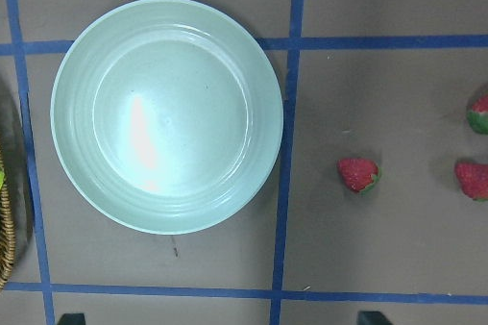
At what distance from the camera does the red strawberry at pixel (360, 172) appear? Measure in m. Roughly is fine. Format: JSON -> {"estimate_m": 0.38}
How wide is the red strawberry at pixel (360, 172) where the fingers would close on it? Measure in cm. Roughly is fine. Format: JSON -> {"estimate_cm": 3}
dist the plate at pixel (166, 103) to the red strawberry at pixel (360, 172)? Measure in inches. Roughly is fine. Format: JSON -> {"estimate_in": 7}
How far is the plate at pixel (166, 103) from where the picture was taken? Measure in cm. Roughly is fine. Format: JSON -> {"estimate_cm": 39}
